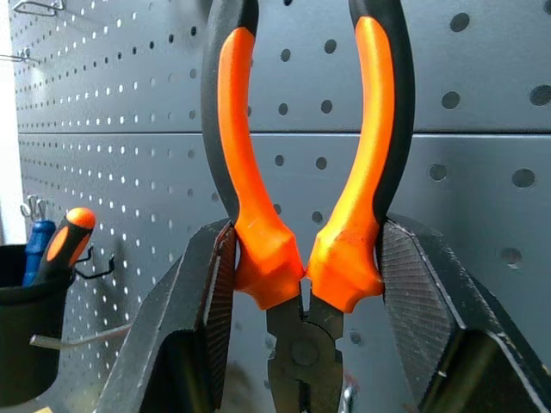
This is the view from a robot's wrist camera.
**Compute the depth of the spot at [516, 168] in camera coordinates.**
0.121 m

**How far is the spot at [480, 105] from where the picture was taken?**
0.126 m

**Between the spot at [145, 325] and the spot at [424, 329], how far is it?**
0.054 m

